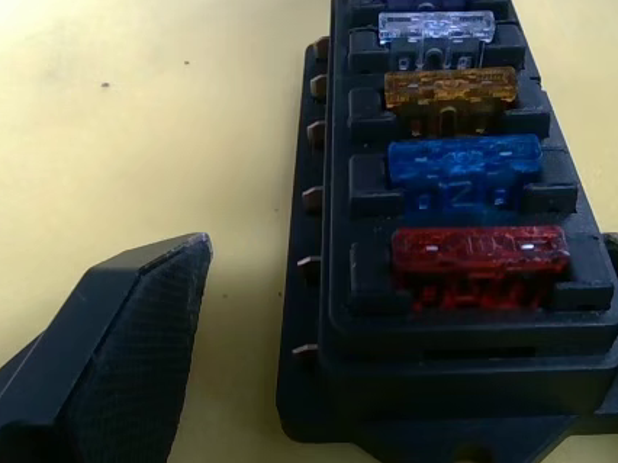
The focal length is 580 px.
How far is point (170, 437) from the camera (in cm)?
8.5
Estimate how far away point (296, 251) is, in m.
0.10
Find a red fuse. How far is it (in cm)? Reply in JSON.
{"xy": [451, 267], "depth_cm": 7.2}
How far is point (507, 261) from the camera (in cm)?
7.2
